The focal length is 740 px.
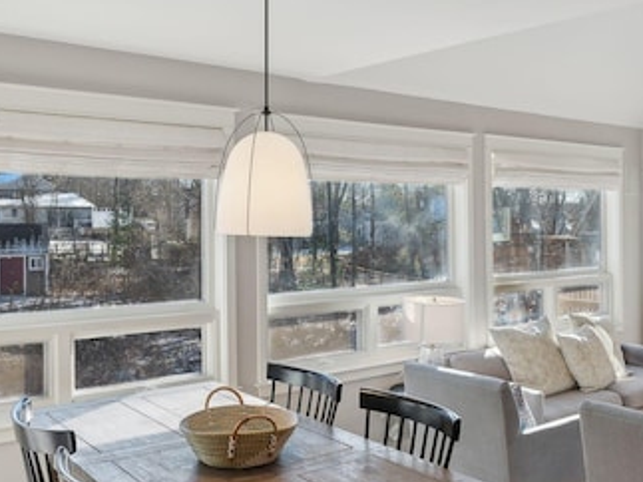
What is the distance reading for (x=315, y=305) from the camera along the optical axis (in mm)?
4634

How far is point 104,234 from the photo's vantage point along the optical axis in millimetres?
3920

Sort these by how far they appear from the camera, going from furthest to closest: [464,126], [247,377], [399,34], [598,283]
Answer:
1. [598,283]
2. [464,126]
3. [247,377]
4. [399,34]

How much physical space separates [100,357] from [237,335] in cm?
77

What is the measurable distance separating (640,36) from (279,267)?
3077mm

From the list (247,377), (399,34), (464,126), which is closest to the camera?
(399,34)

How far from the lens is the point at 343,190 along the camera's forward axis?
4831 mm

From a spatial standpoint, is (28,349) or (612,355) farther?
(612,355)

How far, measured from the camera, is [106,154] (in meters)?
3.76

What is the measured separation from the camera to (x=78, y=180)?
3826 mm

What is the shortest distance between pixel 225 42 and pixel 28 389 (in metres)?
1.95

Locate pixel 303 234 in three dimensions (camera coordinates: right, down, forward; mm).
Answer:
(-58, -24, 2449)

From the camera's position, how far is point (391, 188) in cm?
507

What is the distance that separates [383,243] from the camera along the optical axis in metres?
5.04

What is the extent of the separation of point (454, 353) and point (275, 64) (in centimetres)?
198

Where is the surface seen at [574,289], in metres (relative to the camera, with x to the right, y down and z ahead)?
(2.12, 0.41, 6.18)

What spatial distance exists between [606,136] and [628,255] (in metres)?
1.07

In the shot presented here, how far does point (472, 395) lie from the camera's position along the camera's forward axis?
11.4 ft

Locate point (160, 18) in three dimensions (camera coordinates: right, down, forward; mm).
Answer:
(-695, -960, 3200)

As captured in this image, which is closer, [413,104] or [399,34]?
[399,34]

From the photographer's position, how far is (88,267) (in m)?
3.88

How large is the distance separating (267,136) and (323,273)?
2.40 m
